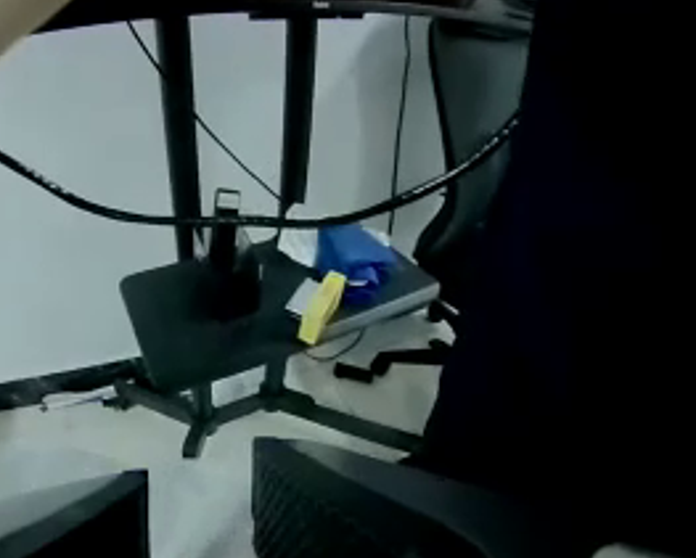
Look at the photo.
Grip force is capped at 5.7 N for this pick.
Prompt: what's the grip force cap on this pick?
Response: The grip force is capped at 5.7 N.

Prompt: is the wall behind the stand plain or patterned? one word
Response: Plain

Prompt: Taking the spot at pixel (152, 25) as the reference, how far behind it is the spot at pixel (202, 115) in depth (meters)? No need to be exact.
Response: 0.17 metres

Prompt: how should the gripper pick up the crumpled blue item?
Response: Pinch a raised fold gently and lift slowly so it doesn't drag its neighbours along.

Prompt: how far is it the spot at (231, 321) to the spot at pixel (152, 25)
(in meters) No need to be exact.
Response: 0.58 metres

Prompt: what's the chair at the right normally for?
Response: sitting on

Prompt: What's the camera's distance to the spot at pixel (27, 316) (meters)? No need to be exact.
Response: 0.77 metres

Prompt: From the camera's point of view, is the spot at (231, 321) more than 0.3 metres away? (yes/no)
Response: yes

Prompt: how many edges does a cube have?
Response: 12 edges

